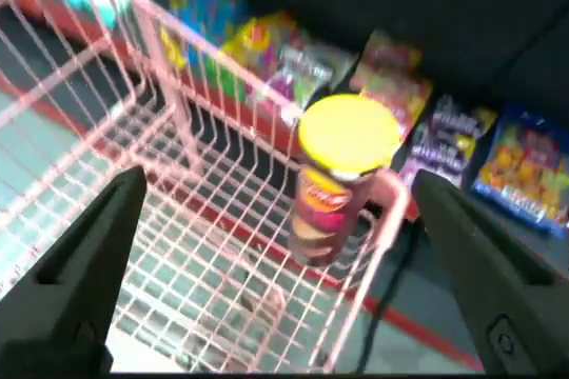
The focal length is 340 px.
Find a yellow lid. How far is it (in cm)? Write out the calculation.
Position in the image: (348, 127)
Endpoints: (299, 123), (399, 143)
Apparent size = sqrt((399 - 299)**2 + (143 - 123)**2) = 102 px
Actual size ~ 7.3 cm
Depth = focal length * actual size / apparent size = 340 * 7.3 / 102 = 24.3 cm
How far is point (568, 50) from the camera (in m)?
0.564
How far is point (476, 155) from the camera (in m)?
0.629
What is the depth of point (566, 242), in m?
0.577
